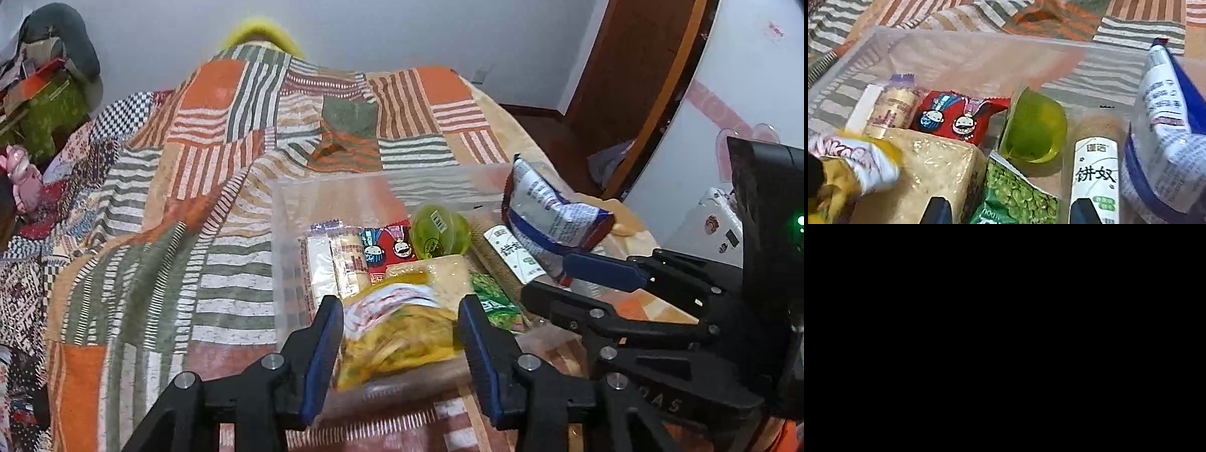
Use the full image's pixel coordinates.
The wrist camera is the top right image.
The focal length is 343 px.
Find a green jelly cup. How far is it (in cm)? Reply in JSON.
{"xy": [1036, 128], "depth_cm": 16.8}
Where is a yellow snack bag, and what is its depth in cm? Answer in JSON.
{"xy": [854, 169], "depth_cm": 12.0}
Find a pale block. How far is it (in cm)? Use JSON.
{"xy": [919, 180], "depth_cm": 13.5}
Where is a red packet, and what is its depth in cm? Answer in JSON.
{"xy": [958, 117], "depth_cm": 18.2}
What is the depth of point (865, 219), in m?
0.13
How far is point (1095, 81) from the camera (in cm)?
19.0
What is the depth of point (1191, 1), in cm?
36.7
